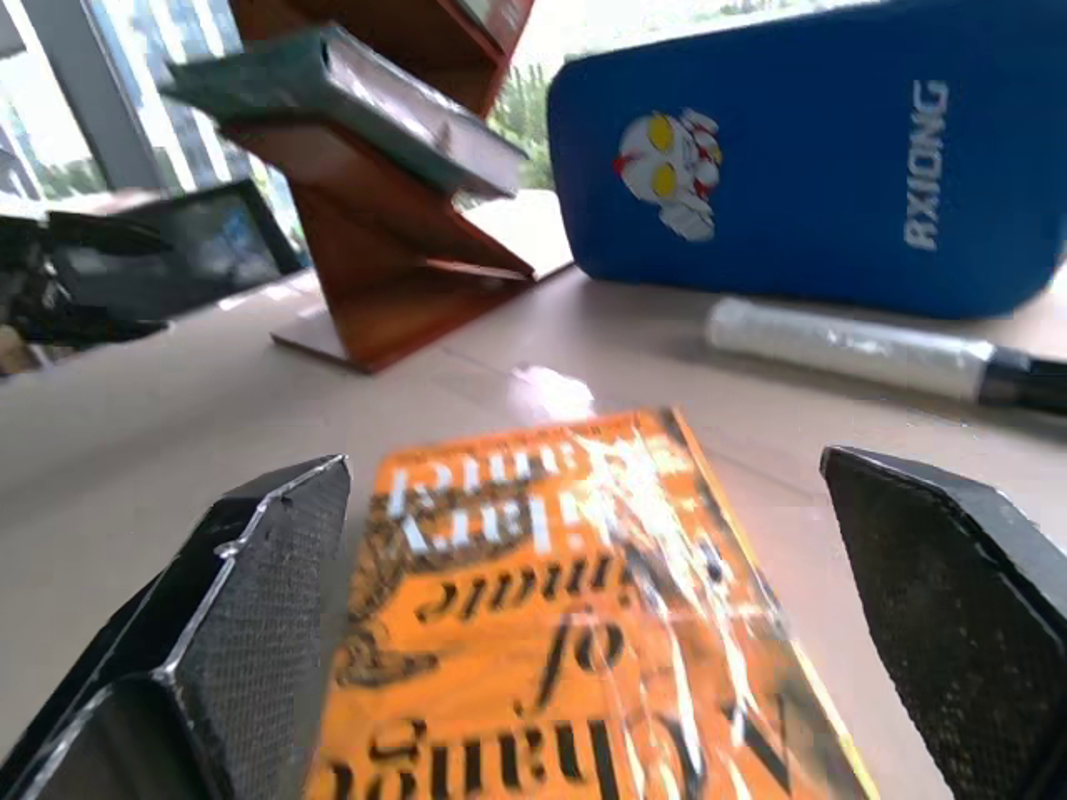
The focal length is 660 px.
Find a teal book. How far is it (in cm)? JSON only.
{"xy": [332, 94], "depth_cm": 37.0}
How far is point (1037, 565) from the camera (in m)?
0.06
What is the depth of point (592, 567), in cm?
23.3
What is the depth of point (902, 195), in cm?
35.5
